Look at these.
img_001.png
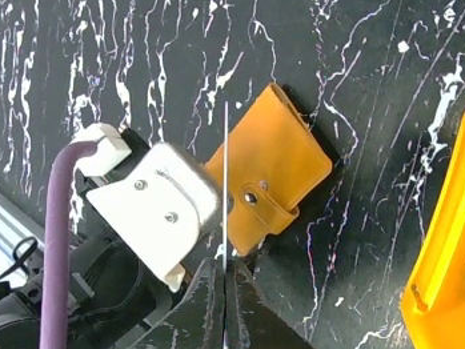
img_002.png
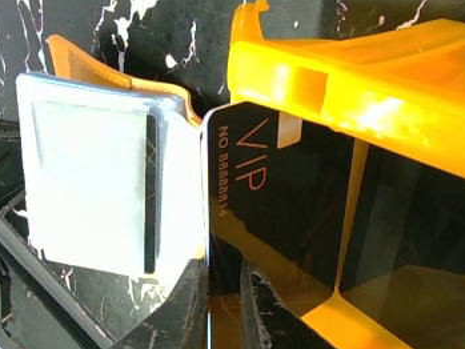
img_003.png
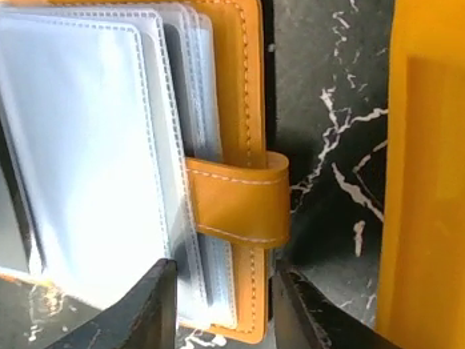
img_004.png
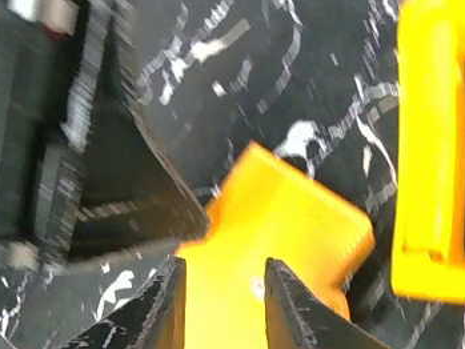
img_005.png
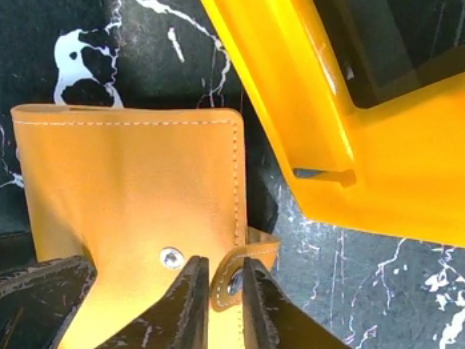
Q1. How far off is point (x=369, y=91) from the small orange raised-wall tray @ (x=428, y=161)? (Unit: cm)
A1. 4.9

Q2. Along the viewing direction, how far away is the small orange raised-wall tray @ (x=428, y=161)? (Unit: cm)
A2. 12.4

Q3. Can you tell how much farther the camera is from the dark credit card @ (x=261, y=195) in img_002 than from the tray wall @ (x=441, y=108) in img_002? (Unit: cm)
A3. 5.5

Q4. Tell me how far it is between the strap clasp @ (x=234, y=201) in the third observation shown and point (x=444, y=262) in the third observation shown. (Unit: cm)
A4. 5.7

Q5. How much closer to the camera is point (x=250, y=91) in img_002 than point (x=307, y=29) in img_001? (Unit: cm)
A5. 24.6

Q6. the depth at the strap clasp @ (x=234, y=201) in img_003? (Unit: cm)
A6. 13.3

